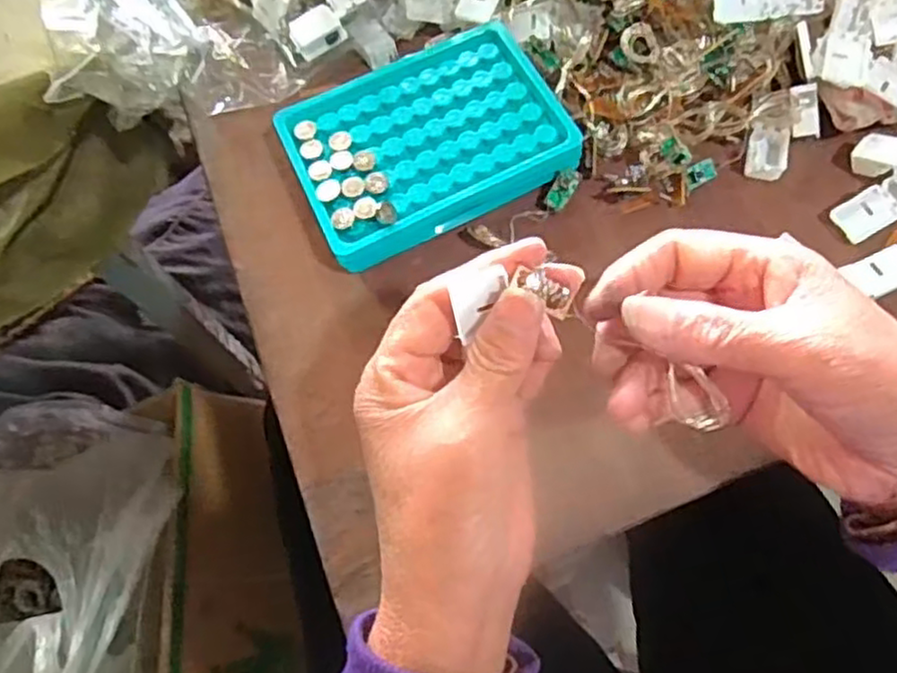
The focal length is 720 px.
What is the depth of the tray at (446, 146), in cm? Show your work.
Endpoints: (306, 198), (549, 87)
Physical span ~ 13.8 cm
Span in pixels = sqrt((549 - 306)**2 + (198 - 87)**2) = 267 px
Distance = focal length * physical span / span in pixels = 720 * 13.8 / 267 = 37.2 cm
